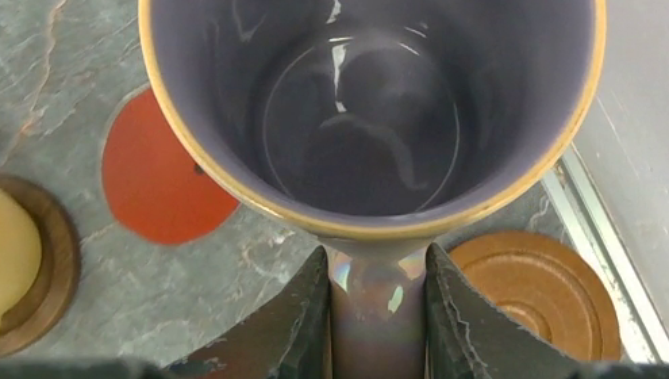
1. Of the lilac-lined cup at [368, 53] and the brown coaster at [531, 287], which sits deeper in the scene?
the brown coaster
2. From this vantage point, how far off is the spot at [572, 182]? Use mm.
around 328 mm
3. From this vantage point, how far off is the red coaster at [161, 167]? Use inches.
around 12.0 in
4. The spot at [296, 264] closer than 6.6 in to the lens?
no
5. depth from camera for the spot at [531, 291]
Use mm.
around 287 mm
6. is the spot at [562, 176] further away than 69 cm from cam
no
